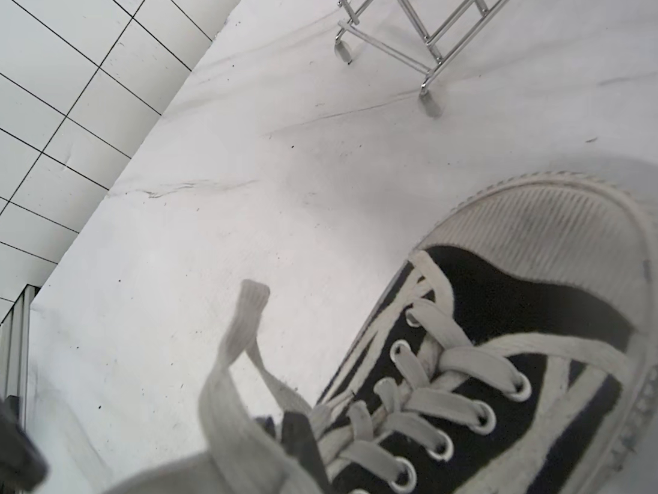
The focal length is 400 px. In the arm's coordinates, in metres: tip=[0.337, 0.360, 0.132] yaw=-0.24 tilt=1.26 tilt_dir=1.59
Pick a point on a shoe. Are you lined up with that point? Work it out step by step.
Shoe: at (487, 400)
Going straight down, the gripper lands at: (391, 475)
Offset right in the image ≈ 0.033 m
Offset up in the image ≈ 0.017 m
Image right, in the arm's axes = (cos(yaw), sin(yaw)) = (cos(-0.24), sin(-0.24)) = (0.971, -0.238)
Image up, in the arm's axes = (-sin(yaw), cos(yaw)) = (0.238, 0.971)
Move = offset right * image right + offset up * image up = 0.033 * (0.971, -0.238) + 0.017 * (0.238, 0.971) = (0.036, 0.009) m
Goal = tip + move = (0.337, 0.360) + (0.036, 0.009) = (0.373, 0.369) m
Distance to move = sqrt(0.036^2 + 0.009^2) = 0.037 m
Lined up (within 0.02 m)? 0.037 >= 0.02, so no
